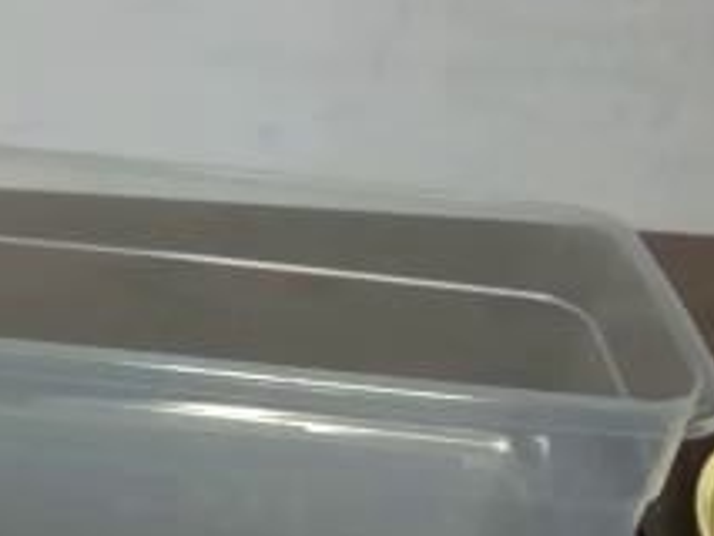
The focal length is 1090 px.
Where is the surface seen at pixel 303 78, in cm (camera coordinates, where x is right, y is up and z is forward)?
(-3.0, 9.8, 58.4)

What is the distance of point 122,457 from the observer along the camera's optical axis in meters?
0.281

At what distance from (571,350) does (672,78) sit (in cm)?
27.6

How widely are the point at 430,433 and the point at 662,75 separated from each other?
388 millimetres

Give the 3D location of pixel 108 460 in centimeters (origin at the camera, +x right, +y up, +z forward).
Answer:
(-6.6, -5.1, 28.2)

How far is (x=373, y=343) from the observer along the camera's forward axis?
39.4 centimetres

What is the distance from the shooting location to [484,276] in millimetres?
384

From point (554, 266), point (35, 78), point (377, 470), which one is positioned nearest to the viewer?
point (377, 470)

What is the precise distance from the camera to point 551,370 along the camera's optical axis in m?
0.388

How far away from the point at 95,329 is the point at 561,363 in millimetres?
168

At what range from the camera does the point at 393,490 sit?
0.288m

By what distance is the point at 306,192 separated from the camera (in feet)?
1.249

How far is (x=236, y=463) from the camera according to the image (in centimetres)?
28.3

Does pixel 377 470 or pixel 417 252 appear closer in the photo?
pixel 377 470

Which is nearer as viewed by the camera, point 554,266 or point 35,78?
point 554,266

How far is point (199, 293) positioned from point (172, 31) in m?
0.222

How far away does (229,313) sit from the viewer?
0.391 meters

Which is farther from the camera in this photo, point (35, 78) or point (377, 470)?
point (35, 78)

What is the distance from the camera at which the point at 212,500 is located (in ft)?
0.964

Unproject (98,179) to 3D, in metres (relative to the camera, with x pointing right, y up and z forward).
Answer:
(-0.090, 0.030, 0.378)

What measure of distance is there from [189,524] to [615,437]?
119mm

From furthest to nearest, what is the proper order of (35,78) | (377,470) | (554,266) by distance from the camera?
(35,78) > (554,266) > (377,470)

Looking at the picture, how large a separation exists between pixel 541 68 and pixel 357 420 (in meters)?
0.369
